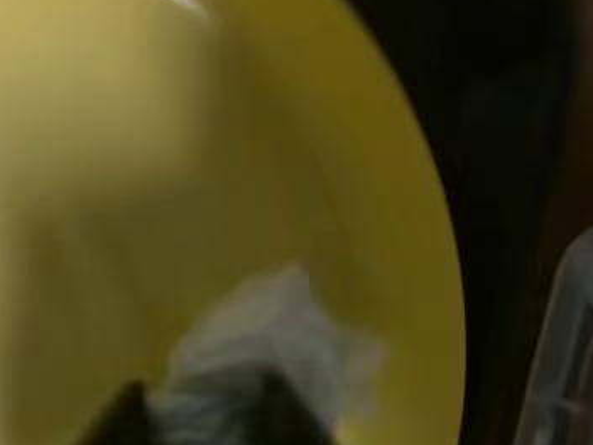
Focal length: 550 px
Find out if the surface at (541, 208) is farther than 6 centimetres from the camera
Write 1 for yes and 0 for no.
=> 1
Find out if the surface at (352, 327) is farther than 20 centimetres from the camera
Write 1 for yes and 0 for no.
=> 0
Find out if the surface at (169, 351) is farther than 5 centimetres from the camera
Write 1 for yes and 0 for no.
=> 1
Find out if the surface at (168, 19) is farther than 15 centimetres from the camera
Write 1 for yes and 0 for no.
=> 0
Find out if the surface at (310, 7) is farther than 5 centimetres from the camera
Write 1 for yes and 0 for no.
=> 1
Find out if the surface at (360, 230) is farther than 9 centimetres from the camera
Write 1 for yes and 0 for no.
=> 1
